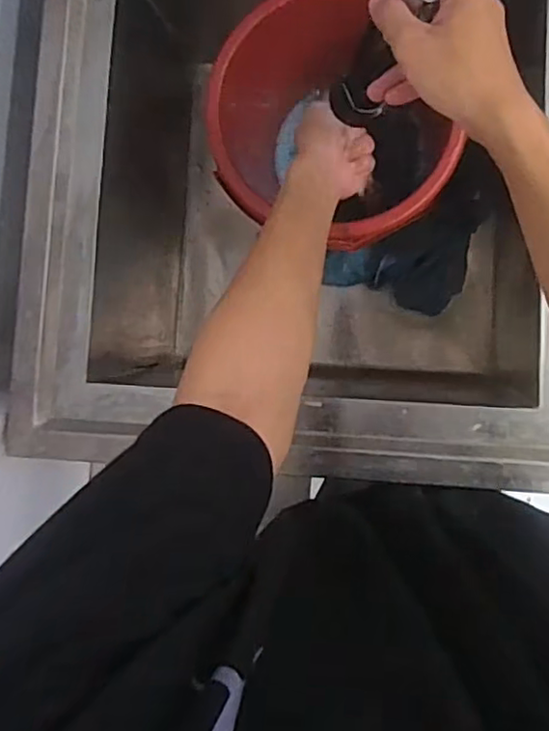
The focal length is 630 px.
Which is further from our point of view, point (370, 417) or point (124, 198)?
point (124, 198)

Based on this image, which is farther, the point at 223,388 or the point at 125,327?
the point at 125,327

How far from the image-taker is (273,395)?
0.432 metres

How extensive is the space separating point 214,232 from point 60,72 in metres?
0.383

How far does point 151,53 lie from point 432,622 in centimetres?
76.0

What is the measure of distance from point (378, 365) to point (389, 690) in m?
0.683

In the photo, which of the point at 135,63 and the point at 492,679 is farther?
the point at 135,63

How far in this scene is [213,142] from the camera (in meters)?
0.723

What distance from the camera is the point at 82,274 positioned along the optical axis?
73.7 cm

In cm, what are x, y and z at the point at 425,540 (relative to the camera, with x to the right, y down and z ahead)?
(12.4, 13.7, 52.7)

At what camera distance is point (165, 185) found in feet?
3.058

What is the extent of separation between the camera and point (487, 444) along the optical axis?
674 mm

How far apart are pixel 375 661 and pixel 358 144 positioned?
0.453 meters

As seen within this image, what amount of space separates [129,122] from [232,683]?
2.195ft

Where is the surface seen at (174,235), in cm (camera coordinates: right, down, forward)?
(-15.5, -20.7, 99.4)

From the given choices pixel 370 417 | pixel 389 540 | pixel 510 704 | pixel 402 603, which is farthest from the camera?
pixel 370 417

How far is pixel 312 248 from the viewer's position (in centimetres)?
52.3

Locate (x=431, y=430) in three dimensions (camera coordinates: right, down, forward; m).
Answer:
(0.171, 0.068, 0.689)

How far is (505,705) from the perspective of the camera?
0.322 metres

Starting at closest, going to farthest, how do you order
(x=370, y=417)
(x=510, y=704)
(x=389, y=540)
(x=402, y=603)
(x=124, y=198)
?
1. (x=510, y=704)
2. (x=402, y=603)
3. (x=389, y=540)
4. (x=370, y=417)
5. (x=124, y=198)

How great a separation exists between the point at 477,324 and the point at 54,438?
0.600 metres

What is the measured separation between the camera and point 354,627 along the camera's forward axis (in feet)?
1.253

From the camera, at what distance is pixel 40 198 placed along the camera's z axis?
2.395 ft
